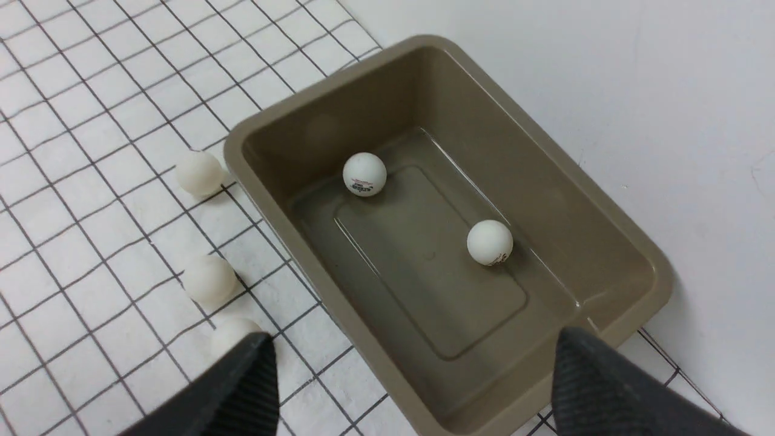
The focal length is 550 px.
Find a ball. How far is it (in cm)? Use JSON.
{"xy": [364, 173], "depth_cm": 49.6}
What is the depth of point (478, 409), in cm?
41.8
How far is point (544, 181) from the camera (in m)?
0.465
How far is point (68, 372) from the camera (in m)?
0.429
